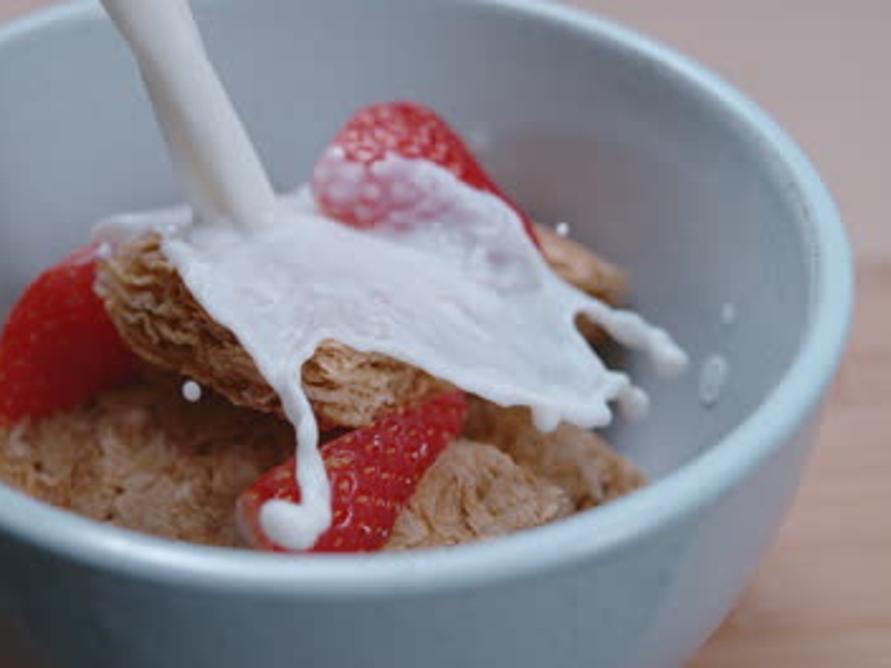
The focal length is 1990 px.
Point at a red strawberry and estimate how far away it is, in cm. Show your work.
Position in the image: (363, 476)
Opposite edges: (249, 542), (464, 413)
Apparent size = sqrt((464 - 249)^2 + (542 - 413)^2) = 251 px
Actual size: about 3.3 cm
Depth = focal length * actual size / apparent size = 1990 * 3.3 / 251 = 26.2 cm
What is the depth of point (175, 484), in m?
0.279
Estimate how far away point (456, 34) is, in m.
0.319
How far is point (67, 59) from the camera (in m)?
0.310
